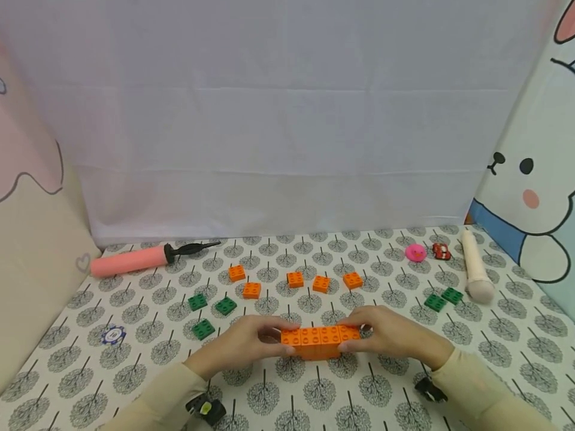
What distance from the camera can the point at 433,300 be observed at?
0.567 metres

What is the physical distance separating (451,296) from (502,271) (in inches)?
6.38

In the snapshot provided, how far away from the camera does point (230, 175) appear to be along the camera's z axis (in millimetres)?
658

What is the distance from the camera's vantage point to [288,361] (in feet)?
1.612

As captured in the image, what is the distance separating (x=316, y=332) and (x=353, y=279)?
180 millimetres

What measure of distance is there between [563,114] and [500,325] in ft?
1.479

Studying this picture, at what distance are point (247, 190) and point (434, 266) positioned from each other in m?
0.478

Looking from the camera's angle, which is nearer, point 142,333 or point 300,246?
point 142,333

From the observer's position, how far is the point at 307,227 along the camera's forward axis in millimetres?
763

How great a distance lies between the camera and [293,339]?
1.496 feet

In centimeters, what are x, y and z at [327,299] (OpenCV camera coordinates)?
(8.3, 19.3, 59.2)

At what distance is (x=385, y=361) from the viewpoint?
48.2 cm

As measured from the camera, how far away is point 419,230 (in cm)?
75.4

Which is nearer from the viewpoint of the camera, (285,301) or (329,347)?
(329,347)

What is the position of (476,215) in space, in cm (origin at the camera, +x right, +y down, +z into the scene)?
(51.6, 0.1, 76.1)

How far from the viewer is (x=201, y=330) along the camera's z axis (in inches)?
21.21

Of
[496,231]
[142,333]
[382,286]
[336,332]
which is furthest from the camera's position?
[496,231]

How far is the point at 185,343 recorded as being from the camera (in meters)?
0.528

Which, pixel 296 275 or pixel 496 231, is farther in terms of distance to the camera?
pixel 496 231

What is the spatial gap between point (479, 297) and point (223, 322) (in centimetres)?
50.6

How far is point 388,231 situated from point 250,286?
40.0 centimetres

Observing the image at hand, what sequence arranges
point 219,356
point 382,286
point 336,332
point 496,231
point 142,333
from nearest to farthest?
point 219,356
point 336,332
point 142,333
point 382,286
point 496,231

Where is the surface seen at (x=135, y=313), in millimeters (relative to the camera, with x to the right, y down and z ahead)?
(-304, 218, 587)
